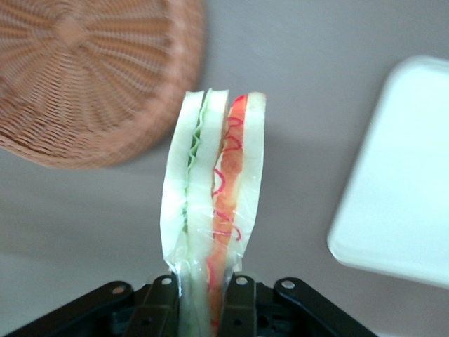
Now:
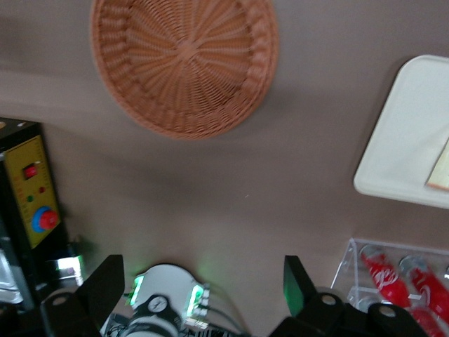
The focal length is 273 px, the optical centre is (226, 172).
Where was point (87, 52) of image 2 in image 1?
out of view
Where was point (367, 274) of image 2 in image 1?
out of view
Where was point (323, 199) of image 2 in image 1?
[283, 263]
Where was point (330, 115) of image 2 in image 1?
[289, 141]
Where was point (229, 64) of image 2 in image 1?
[135, 57]
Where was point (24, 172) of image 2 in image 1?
out of view
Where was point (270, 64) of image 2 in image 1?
[187, 52]
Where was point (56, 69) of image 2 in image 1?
out of view
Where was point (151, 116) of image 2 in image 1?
[12, 129]
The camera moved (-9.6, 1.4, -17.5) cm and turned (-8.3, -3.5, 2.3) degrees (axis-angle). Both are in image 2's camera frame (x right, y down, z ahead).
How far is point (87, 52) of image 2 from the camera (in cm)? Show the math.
Match in image 1: out of view, so can't triangulate
Estimated depth ≈ 49.1 cm
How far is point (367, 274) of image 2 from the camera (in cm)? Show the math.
Match in image 1: out of view, so can't triangulate
Estimated depth ≈ 63.8 cm
